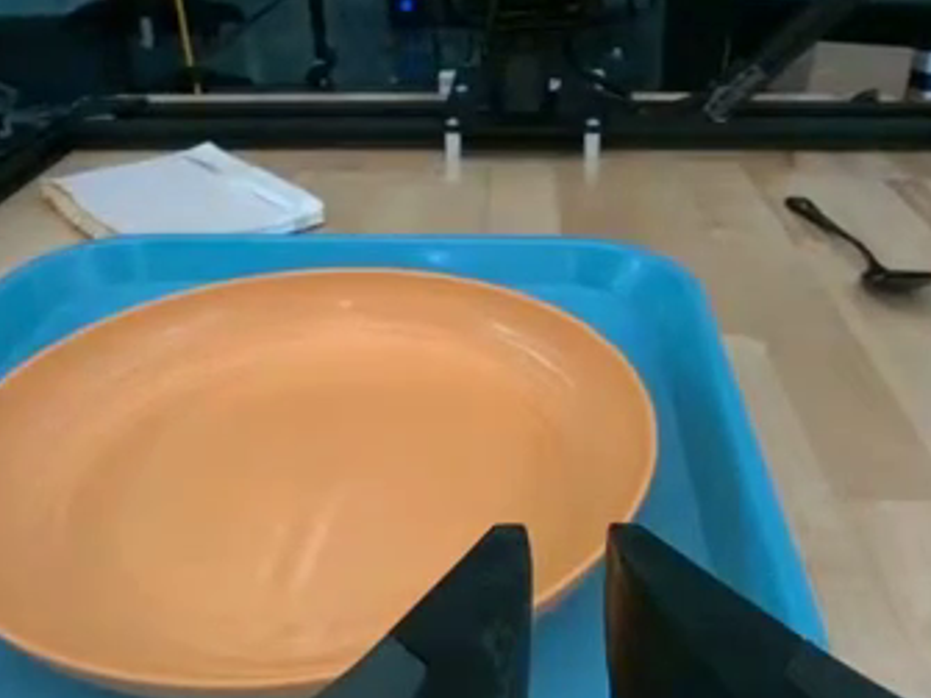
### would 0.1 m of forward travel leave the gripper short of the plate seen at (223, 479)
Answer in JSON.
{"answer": true}

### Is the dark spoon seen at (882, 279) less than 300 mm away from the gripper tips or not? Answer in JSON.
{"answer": false}

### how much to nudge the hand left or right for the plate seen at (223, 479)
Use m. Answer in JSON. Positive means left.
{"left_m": 0.111}

